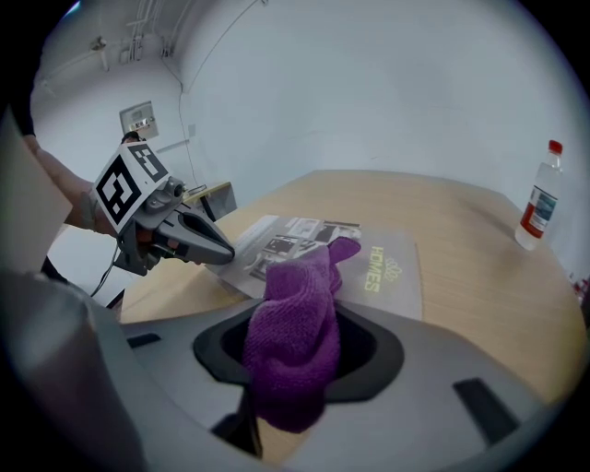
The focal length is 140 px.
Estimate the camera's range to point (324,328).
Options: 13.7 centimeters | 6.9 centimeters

6.9 centimeters

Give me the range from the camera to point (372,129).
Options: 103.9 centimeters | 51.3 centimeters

51.3 centimeters

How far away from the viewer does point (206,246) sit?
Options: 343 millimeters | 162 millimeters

162 millimeters

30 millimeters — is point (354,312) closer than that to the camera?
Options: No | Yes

No

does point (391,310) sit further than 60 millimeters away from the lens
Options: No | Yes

Yes

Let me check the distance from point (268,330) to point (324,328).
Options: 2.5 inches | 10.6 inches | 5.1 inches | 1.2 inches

1.2 inches

